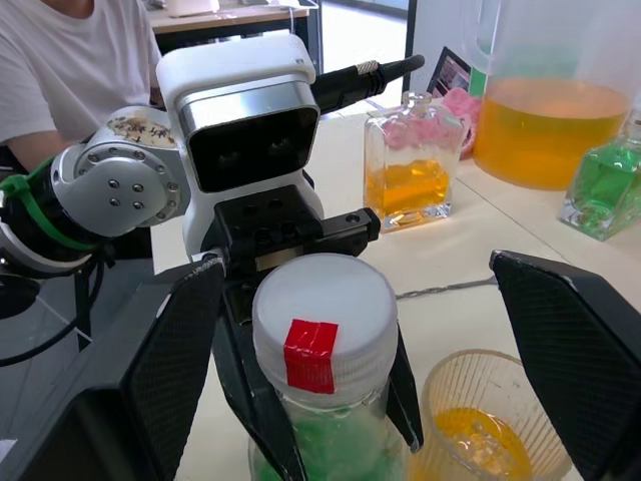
the person depth estimate	0.84 metres
distance from camera to the white cap	0.09 metres
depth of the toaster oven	not in frame
